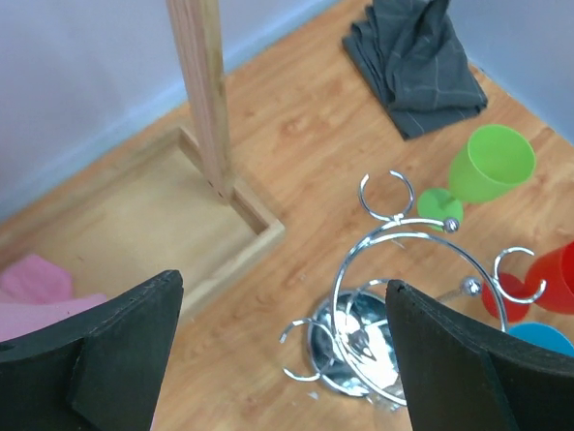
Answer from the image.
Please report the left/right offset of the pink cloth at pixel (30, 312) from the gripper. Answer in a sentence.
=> The arm's lateral step to align the jaws with the pink cloth at pixel (30, 312) is 20.2 centimeters to the left.
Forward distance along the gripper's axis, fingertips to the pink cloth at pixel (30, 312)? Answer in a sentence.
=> The pink cloth at pixel (30, 312) lies ahead of the gripper tips, along the gripper axis, by 5.9 centimeters.
